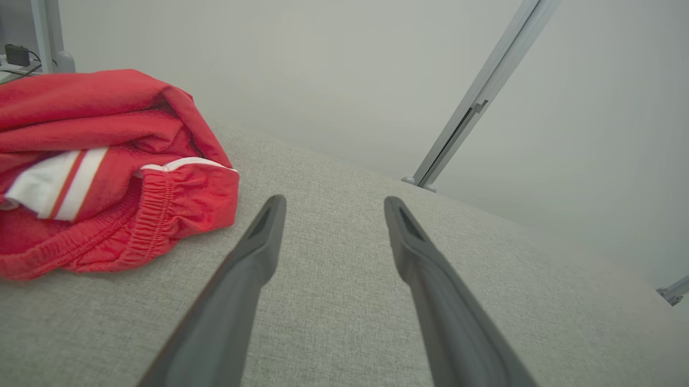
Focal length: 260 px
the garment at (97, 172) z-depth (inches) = 6.4
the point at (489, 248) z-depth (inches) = 13.7
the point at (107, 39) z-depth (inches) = 24.0
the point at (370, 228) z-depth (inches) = 11.6
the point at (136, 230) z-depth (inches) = 6.3
